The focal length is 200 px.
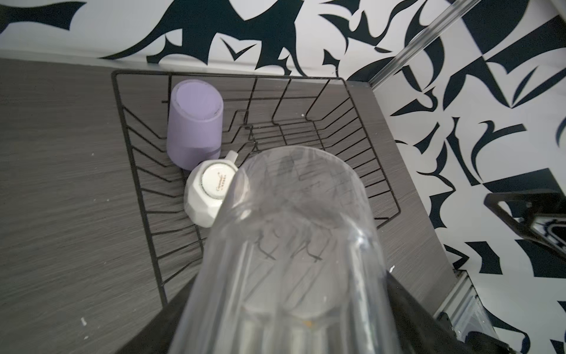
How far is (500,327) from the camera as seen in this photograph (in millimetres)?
638

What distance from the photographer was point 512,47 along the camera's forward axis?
1.708 feet

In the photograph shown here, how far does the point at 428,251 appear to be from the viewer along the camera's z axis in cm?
62.4

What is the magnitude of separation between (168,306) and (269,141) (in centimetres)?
41.2

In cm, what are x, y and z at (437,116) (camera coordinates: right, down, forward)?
(51.8, -17.5, 68.6)

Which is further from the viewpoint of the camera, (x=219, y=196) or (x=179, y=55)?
(x=179, y=55)

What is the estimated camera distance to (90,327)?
0.244 meters

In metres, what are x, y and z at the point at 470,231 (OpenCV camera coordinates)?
(0.608, 0.192, 0.661)

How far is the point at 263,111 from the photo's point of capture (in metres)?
0.490

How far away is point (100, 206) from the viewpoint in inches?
11.28

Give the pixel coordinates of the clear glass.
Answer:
(294, 239)

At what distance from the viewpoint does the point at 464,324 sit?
58.6 centimetres

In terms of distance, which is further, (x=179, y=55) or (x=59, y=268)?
(x=179, y=55)

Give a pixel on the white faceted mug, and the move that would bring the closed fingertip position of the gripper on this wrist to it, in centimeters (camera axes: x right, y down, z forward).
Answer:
[208,196], offset (-9.2, -2.2, 13.3)

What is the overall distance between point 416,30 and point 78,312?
3.216ft

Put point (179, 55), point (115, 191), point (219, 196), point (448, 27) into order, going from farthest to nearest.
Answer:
point (448, 27) > point (179, 55) > point (115, 191) > point (219, 196)

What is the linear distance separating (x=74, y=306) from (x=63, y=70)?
0.337m

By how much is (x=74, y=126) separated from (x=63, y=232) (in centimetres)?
15.0

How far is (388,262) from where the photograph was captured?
20.73 inches

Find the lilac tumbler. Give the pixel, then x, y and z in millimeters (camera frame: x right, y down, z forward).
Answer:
(195, 122), at (-111, -53, 235)
